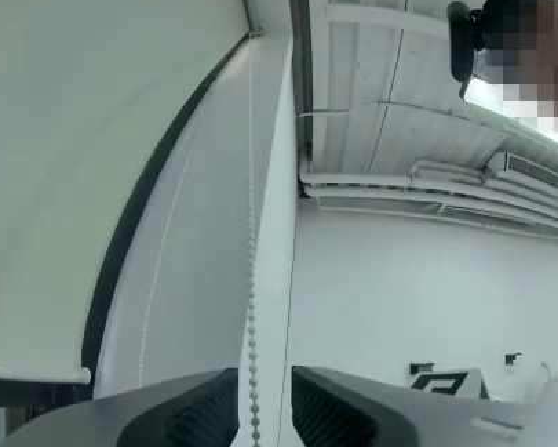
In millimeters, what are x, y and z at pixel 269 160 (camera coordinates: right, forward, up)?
(-16, 358, 108)

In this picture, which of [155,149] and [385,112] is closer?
[155,149]

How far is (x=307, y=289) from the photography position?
1.691 metres

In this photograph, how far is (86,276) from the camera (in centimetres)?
22.0

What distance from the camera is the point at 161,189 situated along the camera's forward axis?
1.195 feet

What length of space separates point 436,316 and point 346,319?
0.860m

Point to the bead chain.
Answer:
(252, 333)

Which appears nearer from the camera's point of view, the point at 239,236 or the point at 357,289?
the point at 239,236

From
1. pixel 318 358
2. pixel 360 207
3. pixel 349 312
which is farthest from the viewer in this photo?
pixel 360 207

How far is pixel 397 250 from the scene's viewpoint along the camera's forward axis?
189.1 centimetres

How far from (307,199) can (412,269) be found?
4.181 feet

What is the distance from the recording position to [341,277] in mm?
1745

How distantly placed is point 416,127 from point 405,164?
1.389 ft

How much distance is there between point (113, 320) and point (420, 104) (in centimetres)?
215.5

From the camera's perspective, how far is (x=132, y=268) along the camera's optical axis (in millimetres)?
279

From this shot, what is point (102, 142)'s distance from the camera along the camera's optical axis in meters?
0.259

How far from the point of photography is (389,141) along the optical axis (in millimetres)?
1791

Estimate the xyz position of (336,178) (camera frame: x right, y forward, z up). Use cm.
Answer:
(50.4, 182.8, 40.0)
